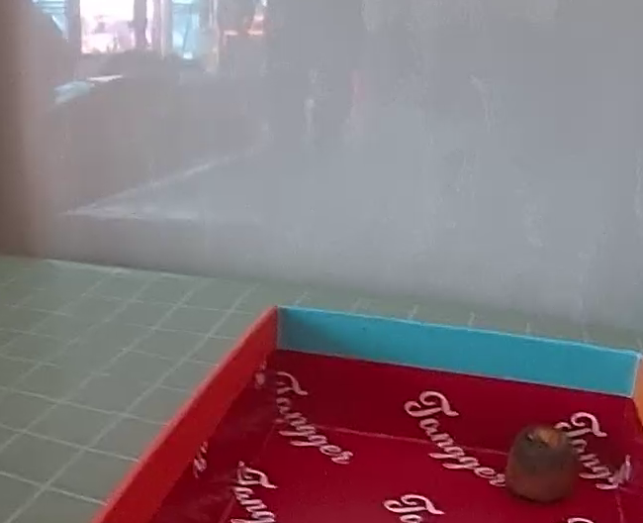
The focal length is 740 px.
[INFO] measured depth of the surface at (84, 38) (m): 0.56
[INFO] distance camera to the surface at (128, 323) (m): 0.44
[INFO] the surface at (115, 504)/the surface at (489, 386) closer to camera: surface at (115, 504)
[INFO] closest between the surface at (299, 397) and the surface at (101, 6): surface at (299, 397)
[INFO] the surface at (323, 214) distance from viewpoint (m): 0.54
